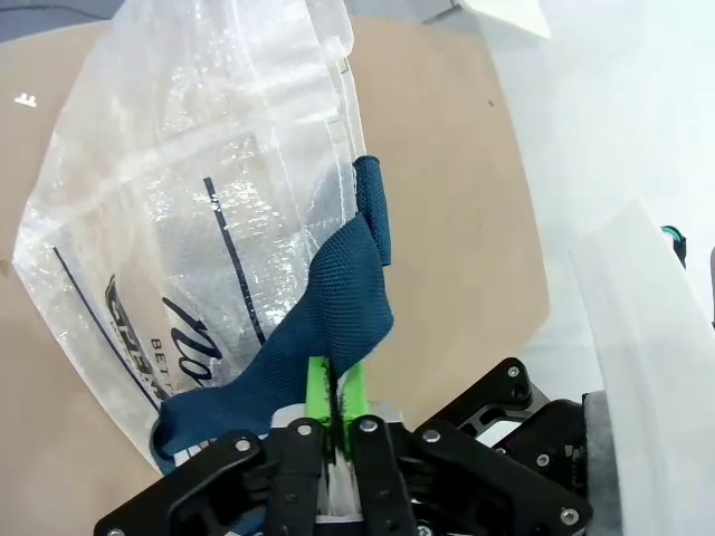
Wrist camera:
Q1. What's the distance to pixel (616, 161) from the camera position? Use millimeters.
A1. Somewhere near 1067 millimeters.

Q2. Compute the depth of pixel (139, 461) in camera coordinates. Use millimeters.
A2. Looks like 285 millimeters.

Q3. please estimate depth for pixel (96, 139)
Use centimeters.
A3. The camera is 25.7 centimeters from pixel (96, 139).

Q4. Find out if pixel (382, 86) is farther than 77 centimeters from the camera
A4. No.

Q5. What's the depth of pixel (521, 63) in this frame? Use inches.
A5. It's 47.0 inches away.

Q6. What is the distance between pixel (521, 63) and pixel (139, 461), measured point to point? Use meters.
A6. Straight line: 1.481 meters.

